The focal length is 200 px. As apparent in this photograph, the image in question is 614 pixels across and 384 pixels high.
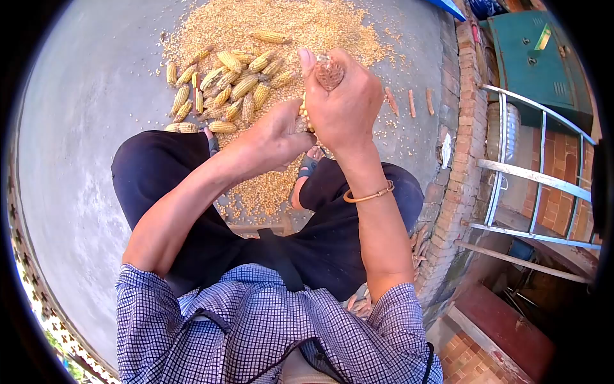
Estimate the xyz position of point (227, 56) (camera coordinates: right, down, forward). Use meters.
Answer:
(-0.252, -0.419, 0.477)

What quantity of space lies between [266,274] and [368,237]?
0.19 m

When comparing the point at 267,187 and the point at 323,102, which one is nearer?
the point at 323,102

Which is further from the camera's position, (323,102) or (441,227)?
(441,227)

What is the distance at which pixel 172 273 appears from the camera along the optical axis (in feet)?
0.94

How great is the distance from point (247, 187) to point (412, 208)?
574mm

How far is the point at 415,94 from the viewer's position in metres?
0.76

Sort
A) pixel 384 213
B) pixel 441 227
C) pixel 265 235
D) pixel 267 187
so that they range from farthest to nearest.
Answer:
1. pixel 441 227
2. pixel 267 187
3. pixel 265 235
4. pixel 384 213

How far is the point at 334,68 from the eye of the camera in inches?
5.84

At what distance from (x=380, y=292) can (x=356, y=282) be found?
3.52 inches

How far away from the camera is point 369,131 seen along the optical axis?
0.20 metres

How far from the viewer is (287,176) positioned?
736 mm

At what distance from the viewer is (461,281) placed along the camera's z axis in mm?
1145

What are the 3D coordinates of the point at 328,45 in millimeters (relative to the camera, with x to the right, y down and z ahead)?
(76, -527, 575)

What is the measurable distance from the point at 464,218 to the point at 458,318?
1.10 metres

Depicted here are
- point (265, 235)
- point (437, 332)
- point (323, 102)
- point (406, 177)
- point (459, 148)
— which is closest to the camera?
point (323, 102)

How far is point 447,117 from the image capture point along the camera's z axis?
835 millimetres

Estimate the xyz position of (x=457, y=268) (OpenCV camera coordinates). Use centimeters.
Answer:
(111.2, 58.1, 106.1)

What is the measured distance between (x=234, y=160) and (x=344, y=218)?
0.23m

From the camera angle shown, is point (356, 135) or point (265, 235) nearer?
point (356, 135)

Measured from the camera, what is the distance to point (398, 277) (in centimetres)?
26.5

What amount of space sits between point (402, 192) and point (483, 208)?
1.29 metres

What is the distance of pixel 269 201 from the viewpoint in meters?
0.74
